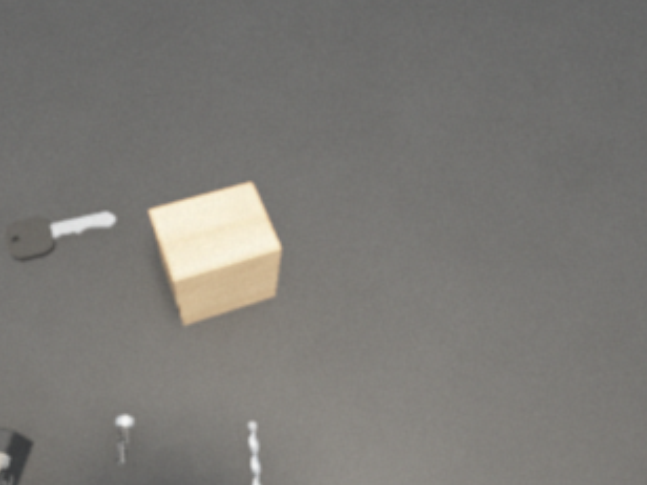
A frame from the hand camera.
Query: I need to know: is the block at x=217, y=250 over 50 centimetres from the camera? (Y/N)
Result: N
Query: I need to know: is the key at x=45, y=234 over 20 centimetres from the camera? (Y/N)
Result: Y
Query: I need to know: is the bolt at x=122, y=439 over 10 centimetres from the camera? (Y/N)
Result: Y
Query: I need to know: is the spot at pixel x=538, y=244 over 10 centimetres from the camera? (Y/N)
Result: Y
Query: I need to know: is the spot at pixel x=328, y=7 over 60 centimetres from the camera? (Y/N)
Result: N
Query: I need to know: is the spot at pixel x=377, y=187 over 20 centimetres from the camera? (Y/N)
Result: Y
